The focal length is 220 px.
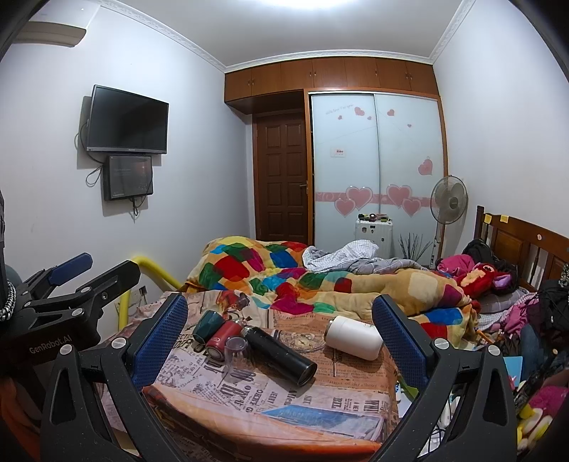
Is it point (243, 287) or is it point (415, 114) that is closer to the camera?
point (243, 287)

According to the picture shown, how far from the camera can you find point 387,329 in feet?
0.317

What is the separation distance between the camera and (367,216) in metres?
1.998

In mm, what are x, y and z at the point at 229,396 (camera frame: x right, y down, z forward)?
(-101, 341, 365)

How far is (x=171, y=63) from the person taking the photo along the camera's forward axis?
1350 millimetres

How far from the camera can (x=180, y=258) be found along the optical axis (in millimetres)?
1838

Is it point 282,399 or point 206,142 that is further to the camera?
point 206,142

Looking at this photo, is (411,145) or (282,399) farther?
(411,145)

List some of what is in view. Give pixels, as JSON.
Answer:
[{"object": "clear glass dish", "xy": [301, 339]}]

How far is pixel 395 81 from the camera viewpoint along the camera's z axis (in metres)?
1.690

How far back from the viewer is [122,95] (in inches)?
37.57

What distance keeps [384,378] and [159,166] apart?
1.864 m

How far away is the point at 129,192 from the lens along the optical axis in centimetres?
119.3

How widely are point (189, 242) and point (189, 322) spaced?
130.9 cm

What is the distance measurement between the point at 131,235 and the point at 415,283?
1.675 m

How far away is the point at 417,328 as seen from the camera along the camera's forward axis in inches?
3.18

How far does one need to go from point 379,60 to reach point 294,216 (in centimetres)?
235.9

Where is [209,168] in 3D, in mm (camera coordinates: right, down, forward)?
(-734, -715, 2214)
